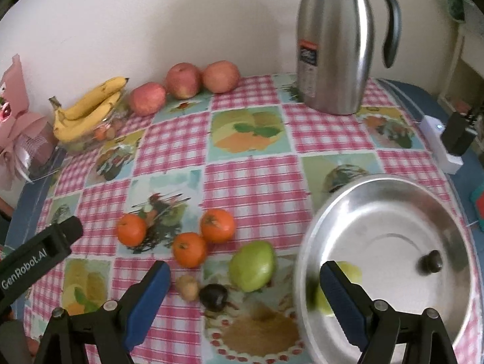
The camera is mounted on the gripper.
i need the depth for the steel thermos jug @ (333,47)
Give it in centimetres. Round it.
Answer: I'd say 20 cm.
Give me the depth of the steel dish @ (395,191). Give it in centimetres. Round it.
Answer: It's roughly 19 cm from the lens.
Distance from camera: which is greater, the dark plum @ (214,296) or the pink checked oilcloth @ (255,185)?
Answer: My answer is the pink checked oilcloth.
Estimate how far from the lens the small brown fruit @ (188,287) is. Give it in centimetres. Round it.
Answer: 18 cm from the camera.
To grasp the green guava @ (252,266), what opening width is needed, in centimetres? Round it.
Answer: I'd estimate 4 cm.
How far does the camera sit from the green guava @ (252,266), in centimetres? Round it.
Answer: 17 cm or so.
